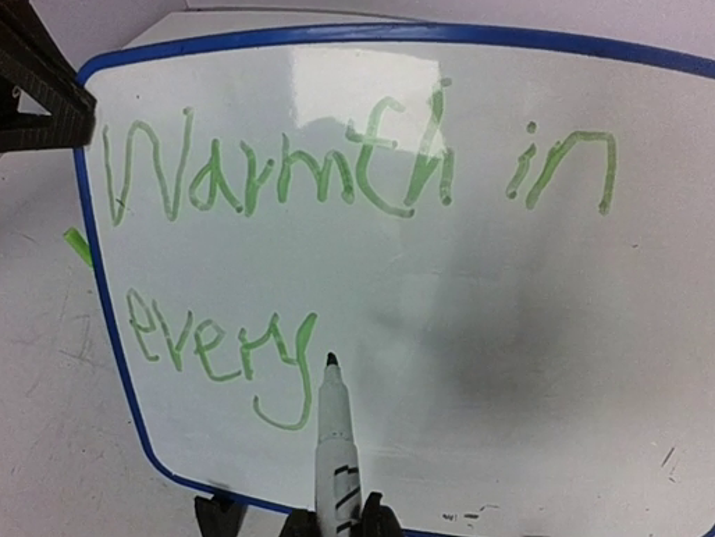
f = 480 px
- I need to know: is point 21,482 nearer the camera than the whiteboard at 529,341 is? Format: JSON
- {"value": false}
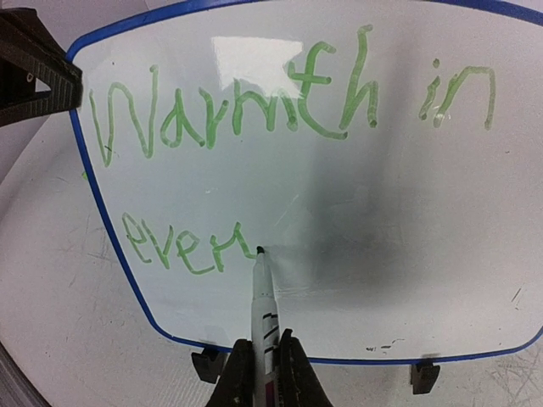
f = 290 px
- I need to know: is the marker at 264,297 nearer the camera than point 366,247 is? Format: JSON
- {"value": true}
